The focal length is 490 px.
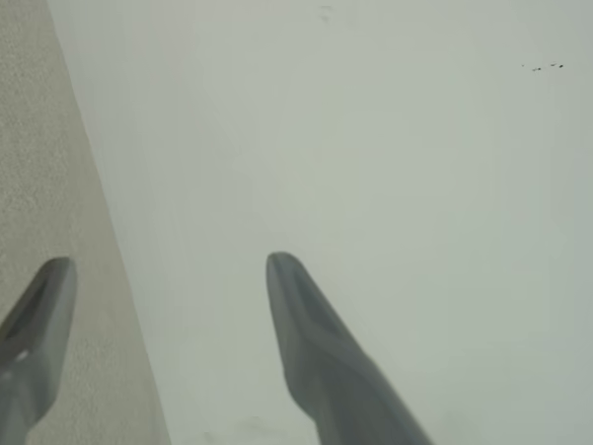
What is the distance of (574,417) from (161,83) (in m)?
0.953

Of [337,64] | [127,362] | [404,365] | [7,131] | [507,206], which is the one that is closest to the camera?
[7,131]

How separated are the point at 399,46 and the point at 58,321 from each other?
60.3 cm

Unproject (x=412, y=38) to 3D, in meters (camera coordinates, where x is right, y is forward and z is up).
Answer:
(0.134, 0.615, 0.218)

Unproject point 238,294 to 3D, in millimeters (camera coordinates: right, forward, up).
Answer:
(-94, 769, -116)

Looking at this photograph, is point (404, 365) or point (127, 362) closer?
point (127, 362)

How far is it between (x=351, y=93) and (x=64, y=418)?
505 mm

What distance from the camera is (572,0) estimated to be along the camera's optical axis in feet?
2.033

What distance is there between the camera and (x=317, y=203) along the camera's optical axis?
707 millimetres

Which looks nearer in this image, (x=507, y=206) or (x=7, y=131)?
(x=7, y=131)

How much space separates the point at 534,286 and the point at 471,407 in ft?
0.906

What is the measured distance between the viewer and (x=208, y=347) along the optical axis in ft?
2.684

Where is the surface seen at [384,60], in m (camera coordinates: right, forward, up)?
(0.102, 0.623, 0.197)

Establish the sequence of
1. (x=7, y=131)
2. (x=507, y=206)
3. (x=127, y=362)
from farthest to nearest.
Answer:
(x=507, y=206) > (x=127, y=362) > (x=7, y=131)

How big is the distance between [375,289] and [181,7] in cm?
50.0

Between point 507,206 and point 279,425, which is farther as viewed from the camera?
point 279,425

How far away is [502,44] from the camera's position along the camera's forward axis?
634 mm

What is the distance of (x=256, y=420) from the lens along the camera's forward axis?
3.020 feet

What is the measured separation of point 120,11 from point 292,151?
0.279 meters

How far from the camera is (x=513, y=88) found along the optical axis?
0.663 m

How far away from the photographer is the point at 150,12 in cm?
55.4

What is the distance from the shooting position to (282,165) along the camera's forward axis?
0.671 metres

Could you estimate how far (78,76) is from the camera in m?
0.572
